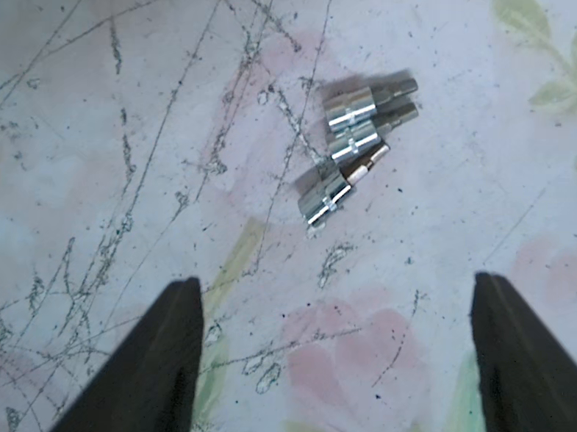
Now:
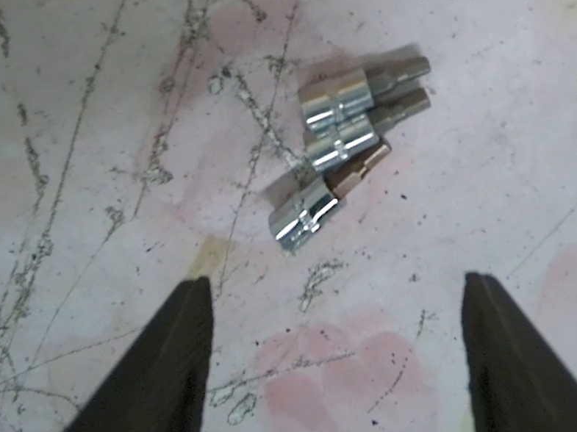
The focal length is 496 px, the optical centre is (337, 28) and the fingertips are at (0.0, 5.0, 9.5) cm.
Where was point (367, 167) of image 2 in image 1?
[372, 163]
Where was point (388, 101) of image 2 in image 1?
[387, 111]
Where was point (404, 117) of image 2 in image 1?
[399, 124]
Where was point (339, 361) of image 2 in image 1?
[349, 336]
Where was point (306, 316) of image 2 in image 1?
[323, 292]
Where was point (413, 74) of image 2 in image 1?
[405, 91]
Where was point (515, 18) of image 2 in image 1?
[479, 52]
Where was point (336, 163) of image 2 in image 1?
[349, 157]
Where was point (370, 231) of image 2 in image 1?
[374, 219]
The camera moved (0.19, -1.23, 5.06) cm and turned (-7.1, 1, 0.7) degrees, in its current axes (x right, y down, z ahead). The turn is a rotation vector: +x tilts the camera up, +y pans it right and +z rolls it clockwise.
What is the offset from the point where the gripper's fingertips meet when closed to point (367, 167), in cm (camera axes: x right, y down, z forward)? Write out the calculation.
In image 1: (372, 163)
Lens distortion: small
Corrected for the turn = (372, 163) rotated by (7.1, -1, -0.7) degrees = (364, 98)
Disparity in y = 98 - 167 = -69 px
Pixels from centre = 98 - 28 = 70 px
Depth = (focal length * move down - pixels from centre * move ahead) / disparity = (496 * (-1.23) - 70 * 5.06) / (-69) = (-610.08 - 354.2) / (-69) = -964.28 / (-69) = 14.0 cm
Right of the camera ≈ 0.9 cm
Down from the camera ≈ 3.7 cm
From the fingertips = (right, down, depth) - fingertips = (0.9, 3.7, 14.0) - (0.0, 5.0, 9.5) = (0.9, -1.3, 4.5) cm
Between the fingers? no
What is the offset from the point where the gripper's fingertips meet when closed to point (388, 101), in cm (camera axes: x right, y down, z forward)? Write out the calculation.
In image 1: (387, 111)
Lens distortion: small
Corrected for the turn = (387, 111) rotated by (7.1, -1, -0.7) degrees = (378, 48)
Disparity in y = 48 - 101 = -53 px
Pixels from centre = 48 - 28 = 20 px
Depth = (focal length * move down - pixels from centre * move ahead) / disparity = (496 * (-1.23) - 20 * 5.06) / (-53) = (-610.08 - 101.2) / (-53) = -711.28 / (-53) = 13.4 cm
Right of the camera ≈ 1.4 cm
Down from the camera ≈ 1.8 cm
From the fingertips = (right, down, depth) - fingertips = (1.4, 1.8, 13.4) - (0.0, 5.0, 9.5) = (1.4, -3.2, 3.9) cm
Between the fingers? no
